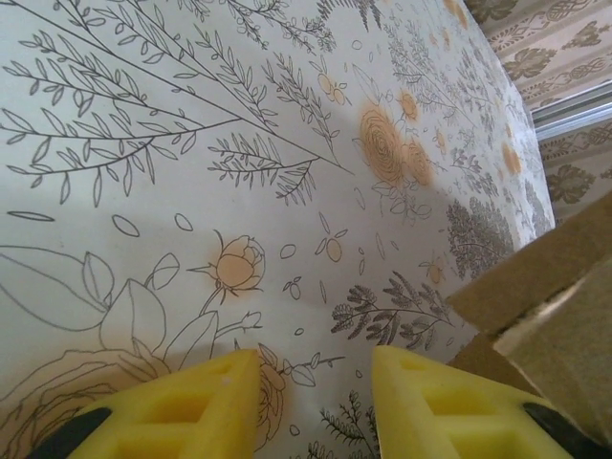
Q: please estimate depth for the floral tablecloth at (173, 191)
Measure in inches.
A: 4.0
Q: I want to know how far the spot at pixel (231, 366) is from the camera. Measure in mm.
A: 80
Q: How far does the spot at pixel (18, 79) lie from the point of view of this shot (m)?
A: 0.080
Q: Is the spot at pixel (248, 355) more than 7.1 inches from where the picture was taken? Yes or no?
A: no
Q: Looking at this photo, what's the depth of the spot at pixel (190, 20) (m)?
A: 0.119
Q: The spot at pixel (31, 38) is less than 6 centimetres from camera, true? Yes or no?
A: no
